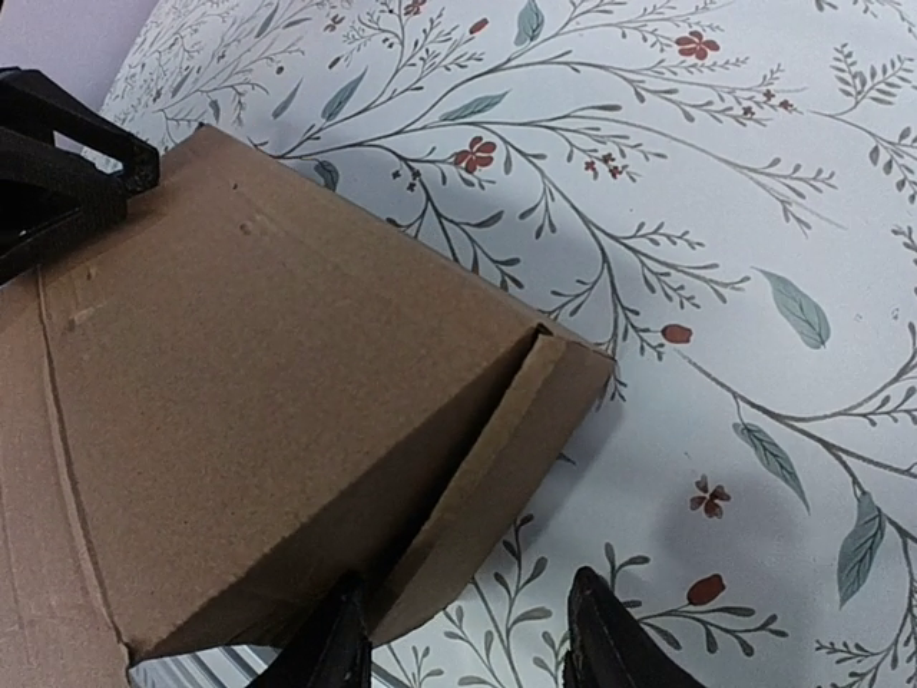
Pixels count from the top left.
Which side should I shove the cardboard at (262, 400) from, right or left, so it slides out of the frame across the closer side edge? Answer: Right.
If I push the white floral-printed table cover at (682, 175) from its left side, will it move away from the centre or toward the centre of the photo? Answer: Away from the centre.
